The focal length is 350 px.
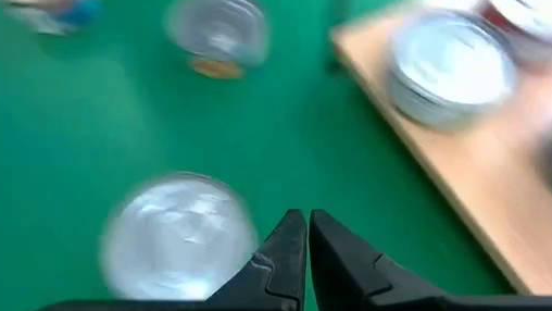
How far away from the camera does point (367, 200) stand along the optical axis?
0.919 feet

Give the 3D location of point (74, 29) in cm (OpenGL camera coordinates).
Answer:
(-20.7, 12.9, -36.6)

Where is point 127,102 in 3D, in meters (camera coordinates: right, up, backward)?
(-0.137, 0.048, -0.328)

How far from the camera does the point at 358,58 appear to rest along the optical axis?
0.934 ft

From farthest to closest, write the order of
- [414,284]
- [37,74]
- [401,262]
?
1. [37,74]
2. [401,262]
3. [414,284]

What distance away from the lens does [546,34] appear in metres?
0.248

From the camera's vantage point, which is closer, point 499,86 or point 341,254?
point 341,254

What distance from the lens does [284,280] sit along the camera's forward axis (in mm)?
64

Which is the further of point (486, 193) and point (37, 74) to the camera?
point (37, 74)

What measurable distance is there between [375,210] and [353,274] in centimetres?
22.1

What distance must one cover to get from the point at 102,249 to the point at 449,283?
0.853 ft

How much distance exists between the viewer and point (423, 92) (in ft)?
0.758

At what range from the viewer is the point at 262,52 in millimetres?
344

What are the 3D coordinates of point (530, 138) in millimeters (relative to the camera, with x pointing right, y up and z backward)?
(182, 12, -248)

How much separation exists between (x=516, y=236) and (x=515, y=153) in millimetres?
60

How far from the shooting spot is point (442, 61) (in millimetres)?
241

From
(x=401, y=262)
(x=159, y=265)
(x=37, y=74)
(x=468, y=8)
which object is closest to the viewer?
(x=159, y=265)

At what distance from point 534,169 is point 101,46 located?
1.284 feet

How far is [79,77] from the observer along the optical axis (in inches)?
13.47

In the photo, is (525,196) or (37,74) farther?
(37,74)

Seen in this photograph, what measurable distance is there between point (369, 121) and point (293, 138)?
0.069m

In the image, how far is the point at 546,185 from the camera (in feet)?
0.764

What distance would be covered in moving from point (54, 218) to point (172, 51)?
184 mm
